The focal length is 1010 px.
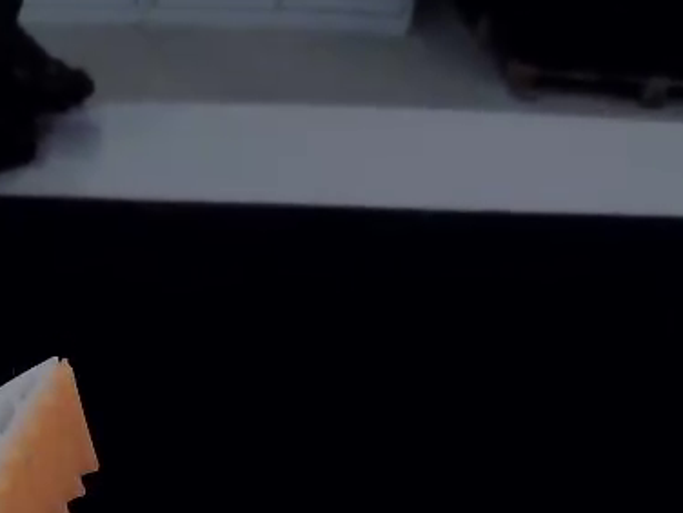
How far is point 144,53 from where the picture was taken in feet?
10.949

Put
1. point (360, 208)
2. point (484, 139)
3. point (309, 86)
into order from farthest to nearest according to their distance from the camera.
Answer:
point (309, 86) → point (484, 139) → point (360, 208)

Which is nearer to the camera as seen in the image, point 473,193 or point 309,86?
point 473,193

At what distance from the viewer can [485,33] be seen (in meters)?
3.737

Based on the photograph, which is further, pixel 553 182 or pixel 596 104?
pixel 596 104

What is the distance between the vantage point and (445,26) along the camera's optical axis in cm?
392.5

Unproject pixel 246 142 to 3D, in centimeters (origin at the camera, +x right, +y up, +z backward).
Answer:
(-10.4, 12.1, -106.6)

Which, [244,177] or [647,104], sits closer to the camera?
[244,177]

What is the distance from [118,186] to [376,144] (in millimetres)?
297

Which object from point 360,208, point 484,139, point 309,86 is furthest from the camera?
point 309,86

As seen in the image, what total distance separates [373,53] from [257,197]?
267.3 centimetres

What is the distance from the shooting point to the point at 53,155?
1000 mm

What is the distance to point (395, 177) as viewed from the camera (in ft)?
3.367

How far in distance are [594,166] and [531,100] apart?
2303 millimetres

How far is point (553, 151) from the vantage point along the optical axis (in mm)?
1124

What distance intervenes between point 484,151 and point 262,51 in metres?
2.465

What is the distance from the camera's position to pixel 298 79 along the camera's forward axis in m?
3.270

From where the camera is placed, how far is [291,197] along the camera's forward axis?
3.169 feet

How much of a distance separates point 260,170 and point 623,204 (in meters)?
0.380

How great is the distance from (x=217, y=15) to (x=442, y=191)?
2795 millimetres

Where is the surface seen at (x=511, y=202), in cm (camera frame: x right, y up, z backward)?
(17.0, 5.4, -99.6)

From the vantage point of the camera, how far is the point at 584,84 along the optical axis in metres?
3.508

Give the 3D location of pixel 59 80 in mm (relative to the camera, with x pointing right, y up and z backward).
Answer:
(-292, 174, -960)
